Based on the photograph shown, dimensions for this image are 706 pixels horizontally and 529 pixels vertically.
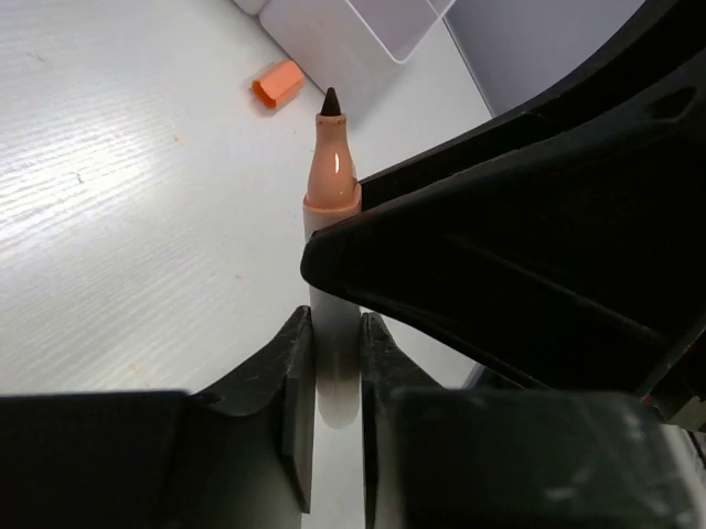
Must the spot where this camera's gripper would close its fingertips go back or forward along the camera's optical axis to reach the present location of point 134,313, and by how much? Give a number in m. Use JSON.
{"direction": "forward", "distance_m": 0.076}

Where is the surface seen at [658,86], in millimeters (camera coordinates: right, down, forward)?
(55, -33, 77)

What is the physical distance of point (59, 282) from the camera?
0.677ft

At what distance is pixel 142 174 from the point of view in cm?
24.3

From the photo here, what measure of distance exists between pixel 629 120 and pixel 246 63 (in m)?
0.288

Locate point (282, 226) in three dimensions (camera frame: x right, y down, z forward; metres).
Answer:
(-0.051, -0.030, 0.298)

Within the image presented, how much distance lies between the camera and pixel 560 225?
8.7 centimetres

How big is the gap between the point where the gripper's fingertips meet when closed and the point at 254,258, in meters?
0.144

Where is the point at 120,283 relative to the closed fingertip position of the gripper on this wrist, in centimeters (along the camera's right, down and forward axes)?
(-11.8, -0.9, 7.5)

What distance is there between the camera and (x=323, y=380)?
0.433 feet

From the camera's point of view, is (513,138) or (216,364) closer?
(513,138)

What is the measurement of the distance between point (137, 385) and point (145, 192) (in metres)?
0.106

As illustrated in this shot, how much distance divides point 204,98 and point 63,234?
0.409 ft

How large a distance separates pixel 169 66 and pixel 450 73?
0.331 metres

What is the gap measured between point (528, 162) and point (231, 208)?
22.2cm

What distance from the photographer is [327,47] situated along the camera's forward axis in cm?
31.4

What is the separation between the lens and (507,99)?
57.7 cm

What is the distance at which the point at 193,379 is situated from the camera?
0.238m

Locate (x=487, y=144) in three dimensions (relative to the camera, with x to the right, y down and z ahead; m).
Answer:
(0.035, -0.034, 0.117)

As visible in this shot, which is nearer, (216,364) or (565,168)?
(565,168)

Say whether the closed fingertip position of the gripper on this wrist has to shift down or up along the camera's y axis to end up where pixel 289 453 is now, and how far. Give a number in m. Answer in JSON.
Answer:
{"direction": "down", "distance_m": 0.017}

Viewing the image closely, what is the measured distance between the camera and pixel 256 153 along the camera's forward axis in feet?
0.973

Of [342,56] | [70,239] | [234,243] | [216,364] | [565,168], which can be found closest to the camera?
[565,168]

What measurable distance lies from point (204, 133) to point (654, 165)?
0.257m

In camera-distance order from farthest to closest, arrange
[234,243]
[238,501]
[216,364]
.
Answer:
1. [234,243]
2. [216,364]
3. [238,501]

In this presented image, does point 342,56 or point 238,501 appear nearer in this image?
point 238,501

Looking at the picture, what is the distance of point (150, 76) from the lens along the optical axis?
0.849 feet
